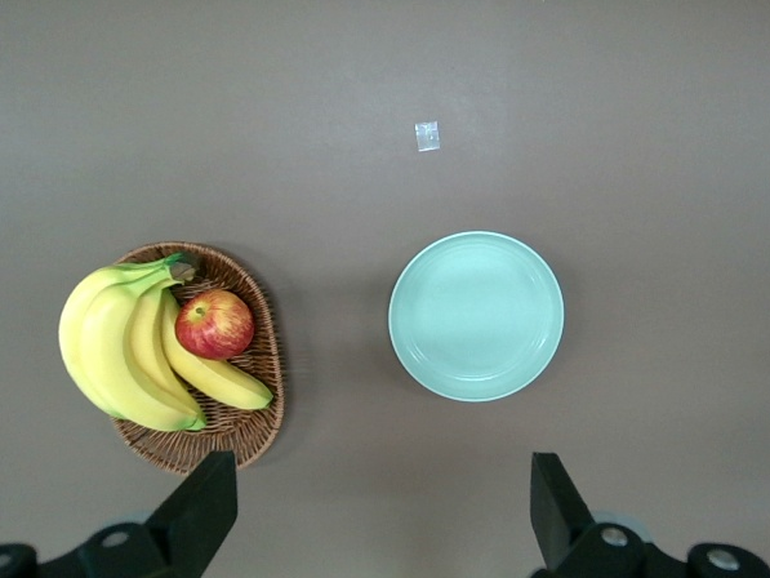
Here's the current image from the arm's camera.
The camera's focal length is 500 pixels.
Input: Check whether the red-yellow apple seen at column 216, row 325 sits less than 200 millimeters away from the jaw tips. (Y/N)
Output: N.
